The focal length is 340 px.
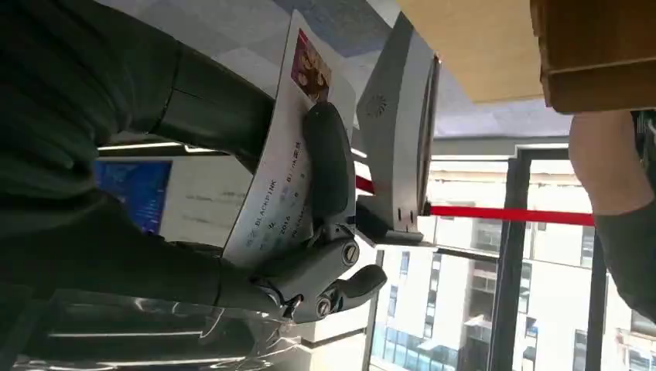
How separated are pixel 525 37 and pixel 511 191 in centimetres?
311.6

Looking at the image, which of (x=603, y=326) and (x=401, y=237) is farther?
(x=603, y=326)

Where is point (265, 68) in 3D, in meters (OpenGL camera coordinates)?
(-0.433, 0.823, -2.295)

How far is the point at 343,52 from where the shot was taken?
191.3cm

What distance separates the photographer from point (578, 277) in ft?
9.132

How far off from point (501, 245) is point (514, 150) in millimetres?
871

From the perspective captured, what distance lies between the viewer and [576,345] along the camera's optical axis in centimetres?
271.5

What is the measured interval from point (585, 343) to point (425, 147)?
95.69 inches

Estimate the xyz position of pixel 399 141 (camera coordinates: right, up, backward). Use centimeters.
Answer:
(26.4, 17.5, -125.0)

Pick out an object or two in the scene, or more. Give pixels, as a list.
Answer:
- card [290,154]

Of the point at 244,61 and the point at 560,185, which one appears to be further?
the point at 560,185

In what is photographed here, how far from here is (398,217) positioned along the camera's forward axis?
1.212 m

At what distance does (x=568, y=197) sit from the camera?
2954 millimetres

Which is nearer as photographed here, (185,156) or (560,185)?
(560,185)

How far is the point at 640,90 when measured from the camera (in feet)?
0.649

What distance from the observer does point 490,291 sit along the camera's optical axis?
10.474 ft

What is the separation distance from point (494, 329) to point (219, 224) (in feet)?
10.101

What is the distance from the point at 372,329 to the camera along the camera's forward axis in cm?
381.8
